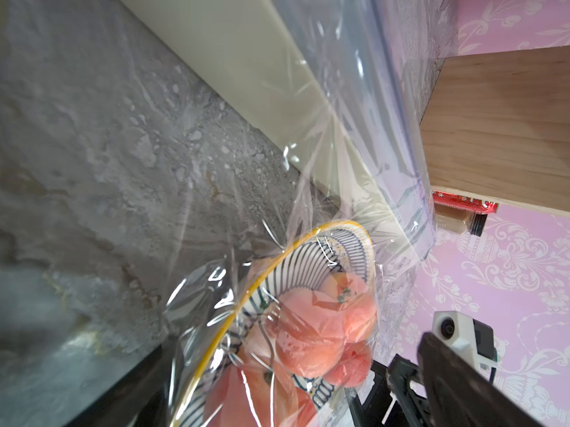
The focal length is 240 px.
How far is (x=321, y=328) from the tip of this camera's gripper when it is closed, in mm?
41

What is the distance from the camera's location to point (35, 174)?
0.077 meters

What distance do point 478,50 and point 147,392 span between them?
58.0 centimetres

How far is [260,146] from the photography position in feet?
0.443

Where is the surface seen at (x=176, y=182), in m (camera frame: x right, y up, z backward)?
(-0.046, 0.013, -0.107)

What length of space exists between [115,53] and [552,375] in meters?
0.856

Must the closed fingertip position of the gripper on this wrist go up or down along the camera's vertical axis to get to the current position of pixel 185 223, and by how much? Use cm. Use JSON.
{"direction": "up", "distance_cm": 4.5}

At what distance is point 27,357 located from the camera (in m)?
0.087

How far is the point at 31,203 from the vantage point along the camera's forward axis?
0.256ft

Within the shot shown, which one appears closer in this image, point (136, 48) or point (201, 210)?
point (136, 48)

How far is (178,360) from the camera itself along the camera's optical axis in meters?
0.097

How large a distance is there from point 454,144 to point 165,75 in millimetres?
338

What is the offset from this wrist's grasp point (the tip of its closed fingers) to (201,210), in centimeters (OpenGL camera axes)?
(-4.7, 5.0, -2.3)

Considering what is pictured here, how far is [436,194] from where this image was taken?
1.141 feet

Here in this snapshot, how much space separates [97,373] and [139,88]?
10.7 cm

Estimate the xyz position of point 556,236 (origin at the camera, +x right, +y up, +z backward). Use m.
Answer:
(0.673, -0.054, -0.544)

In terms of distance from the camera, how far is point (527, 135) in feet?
0.837

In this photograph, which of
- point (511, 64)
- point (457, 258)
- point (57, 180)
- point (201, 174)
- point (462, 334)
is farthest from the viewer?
point (457, 258)

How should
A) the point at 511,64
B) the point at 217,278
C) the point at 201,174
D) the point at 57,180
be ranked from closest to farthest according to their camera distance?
1. the point at 57,180
2. the point at 201,174
3. the point at 217,278
4. the point at 511,64

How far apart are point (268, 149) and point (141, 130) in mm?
65

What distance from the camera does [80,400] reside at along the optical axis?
10.2 cm

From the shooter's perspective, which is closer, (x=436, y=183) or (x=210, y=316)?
(x=210, y=316)

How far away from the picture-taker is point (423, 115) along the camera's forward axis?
334 millimetres

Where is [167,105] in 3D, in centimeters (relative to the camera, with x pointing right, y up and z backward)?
(-4.6, 4.0, -9.7)

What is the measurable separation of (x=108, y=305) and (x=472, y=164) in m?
0.361

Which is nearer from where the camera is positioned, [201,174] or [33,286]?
[33,286]

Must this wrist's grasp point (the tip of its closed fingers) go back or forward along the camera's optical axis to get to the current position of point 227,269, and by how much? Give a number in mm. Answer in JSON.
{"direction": "forward", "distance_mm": 44}
